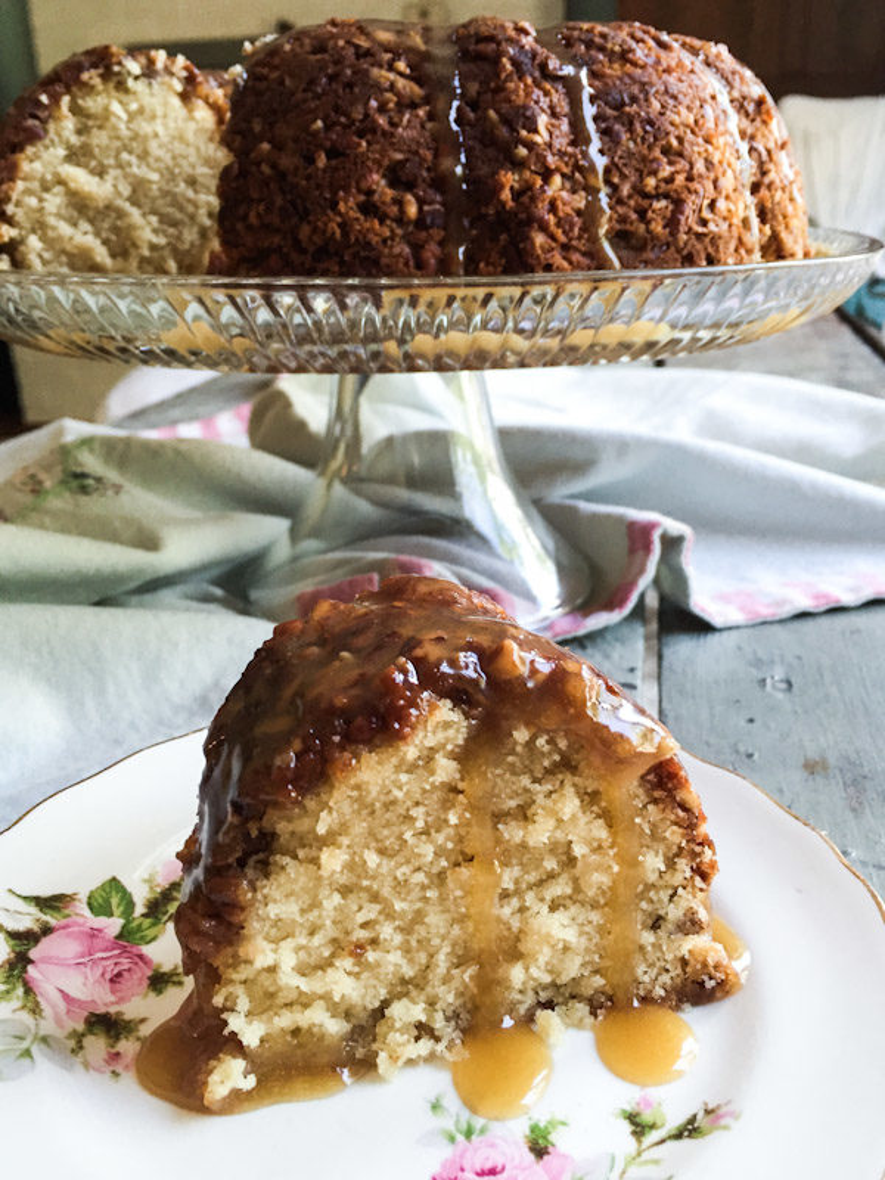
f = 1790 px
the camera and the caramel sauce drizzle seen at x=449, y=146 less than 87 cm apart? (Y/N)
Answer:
Y
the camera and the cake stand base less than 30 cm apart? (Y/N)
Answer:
N
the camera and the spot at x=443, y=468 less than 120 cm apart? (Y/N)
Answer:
Y
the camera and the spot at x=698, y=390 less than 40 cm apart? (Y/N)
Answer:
N
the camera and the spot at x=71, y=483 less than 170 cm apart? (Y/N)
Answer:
Y
